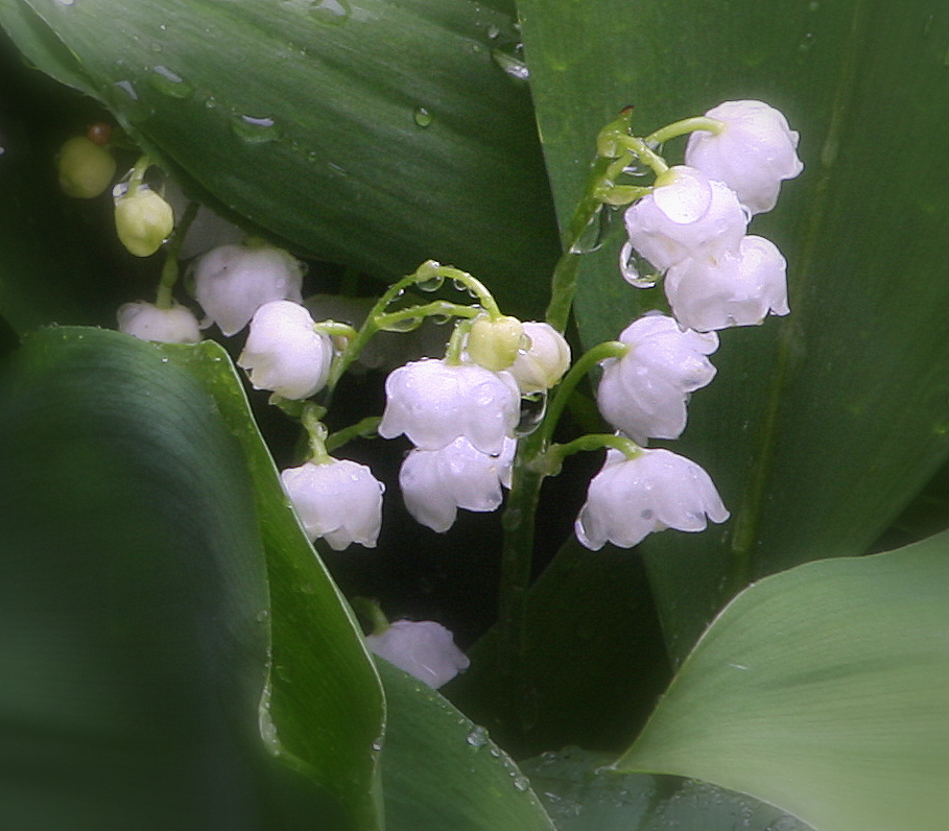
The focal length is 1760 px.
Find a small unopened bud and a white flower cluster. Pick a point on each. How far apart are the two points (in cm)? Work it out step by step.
Small unopened bud: pixel (541, 358), depth ≈ 10.1 cm
White flower cluster: pixel (697, 305), depth ≈ 10.1 cm
Difference across the image ≈ 0.9 cm
Depth difference = 10.1 - 10.1 = 0.0 cm
Total distance = √(difference across the image² + depth difference²) = √(0.9² + 0.0²) = 0.9 cm
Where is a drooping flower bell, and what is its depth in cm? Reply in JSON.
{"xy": [646, 499], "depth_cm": 10.7}
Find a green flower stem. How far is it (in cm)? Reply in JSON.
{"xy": [574, 247], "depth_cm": 10.3}
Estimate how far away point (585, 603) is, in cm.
12.6
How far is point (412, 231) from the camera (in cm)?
11.7
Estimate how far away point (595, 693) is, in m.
0.125
